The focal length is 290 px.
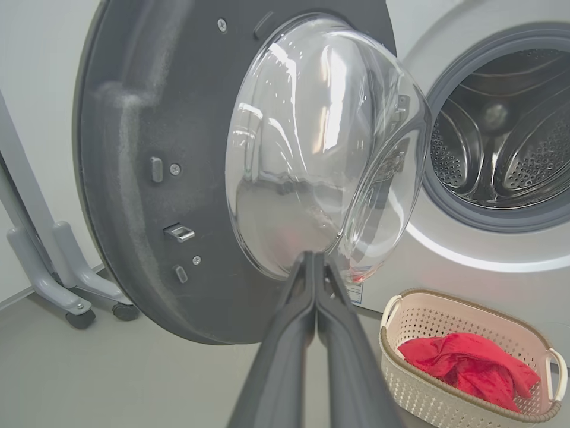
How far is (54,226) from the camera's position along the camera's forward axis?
74.7 cm

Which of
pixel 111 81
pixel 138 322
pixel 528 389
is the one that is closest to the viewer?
pixel 111 81

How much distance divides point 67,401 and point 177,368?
189mm

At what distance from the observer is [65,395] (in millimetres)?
552

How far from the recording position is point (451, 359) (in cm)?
45.8

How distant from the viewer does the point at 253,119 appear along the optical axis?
229 mm

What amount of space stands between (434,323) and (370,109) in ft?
1.683

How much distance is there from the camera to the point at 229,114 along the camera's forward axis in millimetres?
221

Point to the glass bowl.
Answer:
(320, 149)

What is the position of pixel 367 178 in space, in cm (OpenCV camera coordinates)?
(8.5, -3.5, 29.4)

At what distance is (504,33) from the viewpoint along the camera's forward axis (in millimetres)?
382

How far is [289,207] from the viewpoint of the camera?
0.260 meters

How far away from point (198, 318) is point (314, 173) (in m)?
0.160

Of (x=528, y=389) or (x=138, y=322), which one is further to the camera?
(x=138, y=322)

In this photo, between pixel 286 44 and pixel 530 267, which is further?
pixel 530 267

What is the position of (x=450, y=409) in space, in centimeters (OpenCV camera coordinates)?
(24.3, 28.9, 41.2)

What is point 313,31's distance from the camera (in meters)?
0.240

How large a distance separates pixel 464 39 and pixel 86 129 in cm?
49.7
